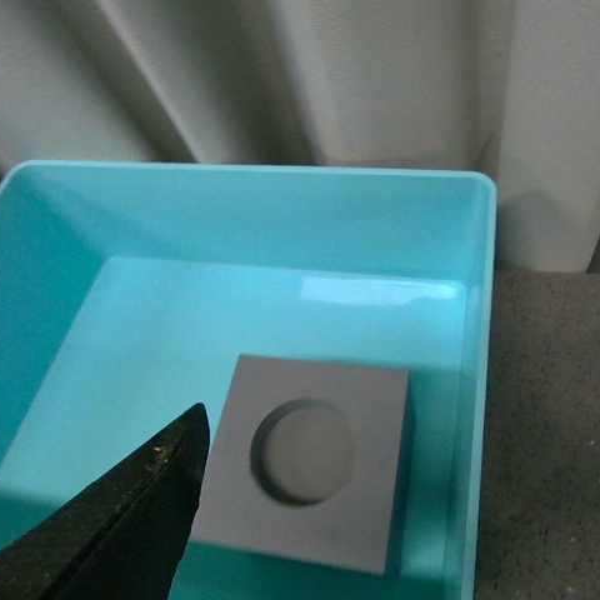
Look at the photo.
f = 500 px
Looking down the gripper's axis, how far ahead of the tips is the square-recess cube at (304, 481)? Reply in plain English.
84 mm in the pointing direction.

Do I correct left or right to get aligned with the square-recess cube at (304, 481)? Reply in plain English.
Left, I think.

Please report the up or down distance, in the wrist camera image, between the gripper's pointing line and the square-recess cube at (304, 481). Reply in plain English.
That's 117 mm down, gripper frame.

